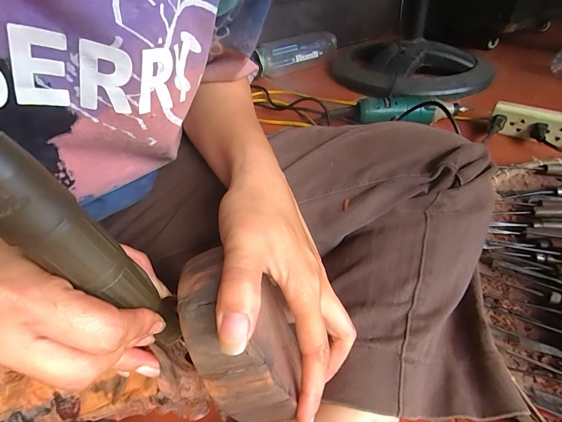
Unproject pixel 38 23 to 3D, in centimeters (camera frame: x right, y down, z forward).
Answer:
(-11.1, -8.6, 14.8)

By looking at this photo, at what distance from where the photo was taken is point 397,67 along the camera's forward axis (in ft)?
2.514

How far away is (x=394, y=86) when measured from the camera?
2.430ft

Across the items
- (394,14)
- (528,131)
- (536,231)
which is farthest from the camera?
(394,14)

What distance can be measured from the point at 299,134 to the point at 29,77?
0.764 feet

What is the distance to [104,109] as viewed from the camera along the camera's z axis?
0.606 ft

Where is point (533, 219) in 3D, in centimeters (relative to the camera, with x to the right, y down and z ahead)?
(31.5, 1.1, 40.2)

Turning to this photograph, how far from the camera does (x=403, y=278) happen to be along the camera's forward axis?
0.251m

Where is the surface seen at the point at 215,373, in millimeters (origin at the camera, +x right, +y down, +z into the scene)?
(-34, 84, 167)

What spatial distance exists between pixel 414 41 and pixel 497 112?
0.335m

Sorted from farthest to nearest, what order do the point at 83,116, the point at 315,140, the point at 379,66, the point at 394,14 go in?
1. the point at 394,14
2. the point at 379,66
3. the point at 315,140
4. the point at 83,116

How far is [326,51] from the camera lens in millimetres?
936

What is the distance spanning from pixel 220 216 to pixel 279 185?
0.151 ft

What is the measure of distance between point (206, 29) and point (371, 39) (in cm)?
101.5

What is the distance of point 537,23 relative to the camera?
1.163 metres

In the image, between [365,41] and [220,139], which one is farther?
[365,41]

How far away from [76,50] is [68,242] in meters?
0.097

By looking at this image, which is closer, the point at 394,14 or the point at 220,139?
the point at 220,139

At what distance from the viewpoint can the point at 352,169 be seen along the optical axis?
11.77 inches

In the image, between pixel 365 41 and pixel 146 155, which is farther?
pixel 365 41

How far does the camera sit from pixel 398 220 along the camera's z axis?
27.6 cm

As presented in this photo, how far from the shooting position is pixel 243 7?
0.262 meters

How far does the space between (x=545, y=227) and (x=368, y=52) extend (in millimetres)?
676
